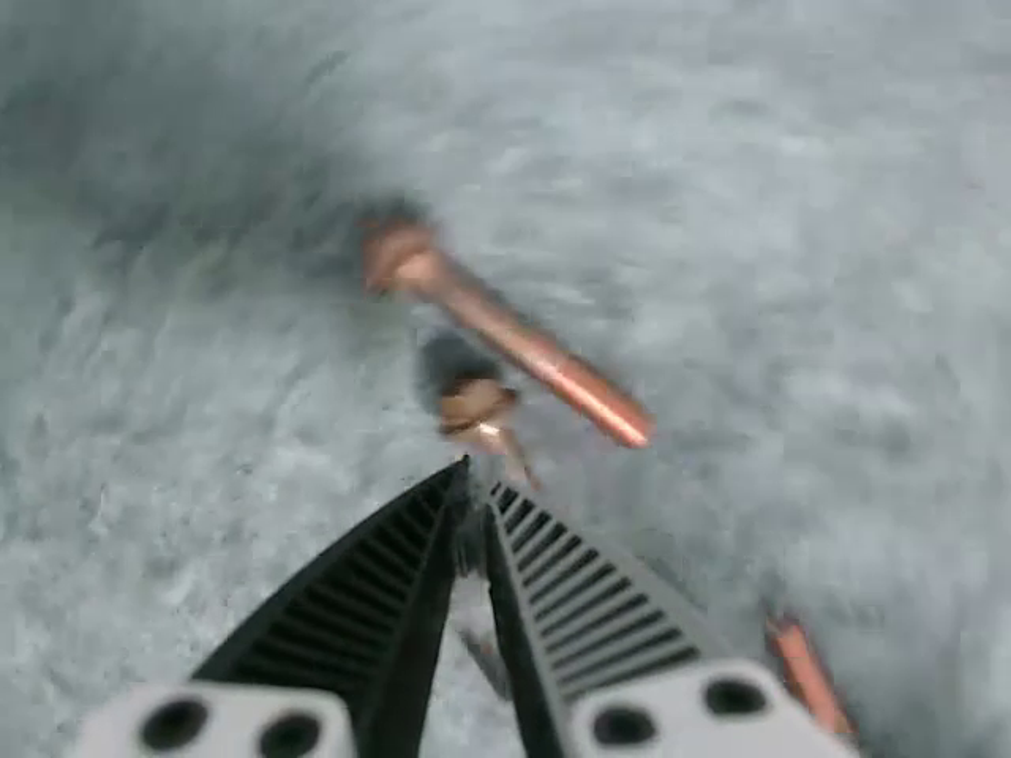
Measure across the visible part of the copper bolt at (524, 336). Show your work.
Actual size ≈ 7.7 cm
Opposite edges: (367, 239), (646, 412)
Size in the image = √((646 - 367)² + (412 - 239)²) = 328 px
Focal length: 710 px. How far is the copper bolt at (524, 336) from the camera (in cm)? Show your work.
Depth = focal length · actual size / size in the image = 710 · 7.7 / 328 = 16.7 cm
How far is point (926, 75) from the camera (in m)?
0.167
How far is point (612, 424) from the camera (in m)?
0.167
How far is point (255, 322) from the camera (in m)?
0.168
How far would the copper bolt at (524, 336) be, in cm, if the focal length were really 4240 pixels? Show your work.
Depth = focal length · actual size / size in the image = 4240 · 7.7 / 328 = 99.5 cm
